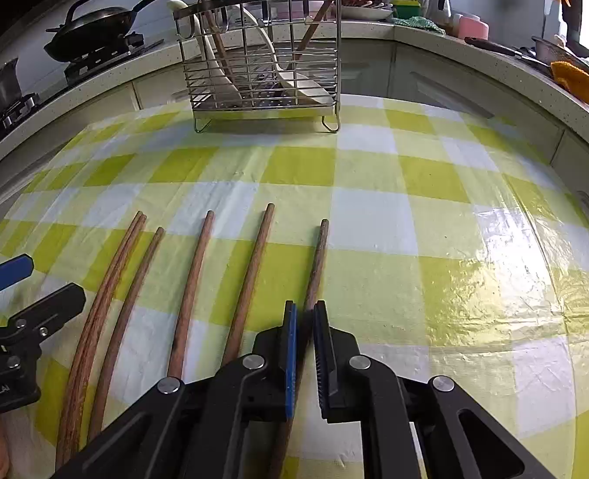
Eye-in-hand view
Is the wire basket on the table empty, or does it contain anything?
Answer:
The wire basket is not empty, as it contains several utensils.
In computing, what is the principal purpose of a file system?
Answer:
A file system organises how data is stored on and retrieved from a storage device.
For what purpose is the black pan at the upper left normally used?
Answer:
It is normally used for cooking food, such as by frying or stir-frying.
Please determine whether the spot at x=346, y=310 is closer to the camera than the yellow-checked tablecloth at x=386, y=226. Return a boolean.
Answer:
True
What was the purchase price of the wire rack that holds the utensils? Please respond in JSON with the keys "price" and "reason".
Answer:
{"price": null, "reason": "The price of the wire rack cannot be determined from the photo."}
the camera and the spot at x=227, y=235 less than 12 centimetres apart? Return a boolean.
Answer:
False
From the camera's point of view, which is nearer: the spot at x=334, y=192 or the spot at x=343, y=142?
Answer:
The spot at x=334, y=192
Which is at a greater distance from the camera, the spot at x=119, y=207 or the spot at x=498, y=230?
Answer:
The spot at x=119, y=207
